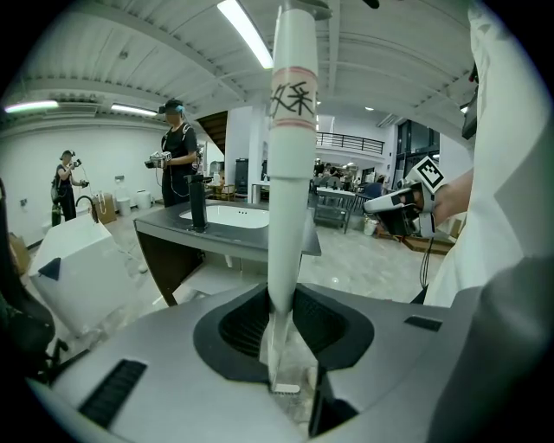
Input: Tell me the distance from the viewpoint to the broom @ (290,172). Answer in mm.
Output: It's about 64 mm away.
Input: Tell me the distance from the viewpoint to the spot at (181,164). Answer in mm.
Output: It's about 1071 mm away.
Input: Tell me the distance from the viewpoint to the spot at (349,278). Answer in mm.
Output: It's about 1242 mm away.
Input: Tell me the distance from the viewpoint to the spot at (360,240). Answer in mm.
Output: It's about 2127 mm away.
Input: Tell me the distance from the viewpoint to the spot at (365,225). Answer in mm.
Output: It's about 2397 mm away.
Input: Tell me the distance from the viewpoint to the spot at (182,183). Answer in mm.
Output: It's about 1138 mm away.
